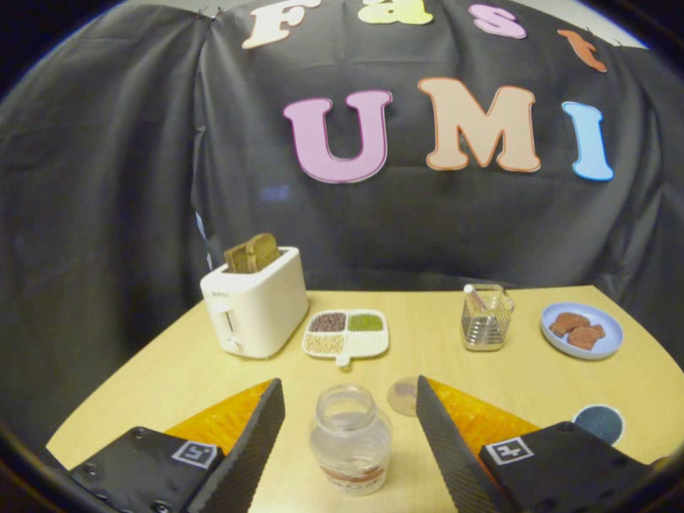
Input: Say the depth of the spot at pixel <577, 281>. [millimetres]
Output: 666 millimetres
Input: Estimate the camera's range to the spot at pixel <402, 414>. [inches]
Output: 11.6 inches
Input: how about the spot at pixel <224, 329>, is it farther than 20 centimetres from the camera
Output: yes
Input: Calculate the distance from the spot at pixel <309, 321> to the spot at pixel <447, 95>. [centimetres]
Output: 72.3 centimetres
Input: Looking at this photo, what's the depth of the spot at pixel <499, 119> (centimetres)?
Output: 57.9 centimetres
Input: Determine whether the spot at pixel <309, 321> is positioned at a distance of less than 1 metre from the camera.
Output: yes
